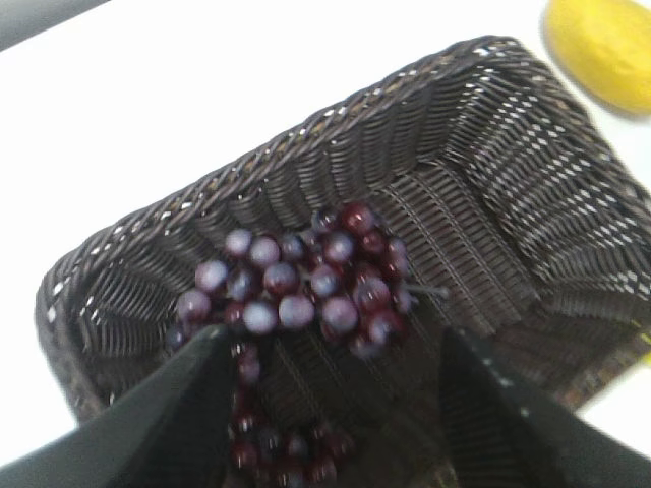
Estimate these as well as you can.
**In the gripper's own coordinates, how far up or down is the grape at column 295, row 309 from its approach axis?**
down by 2.4 in

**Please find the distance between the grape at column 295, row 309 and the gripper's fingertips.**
5.8 in

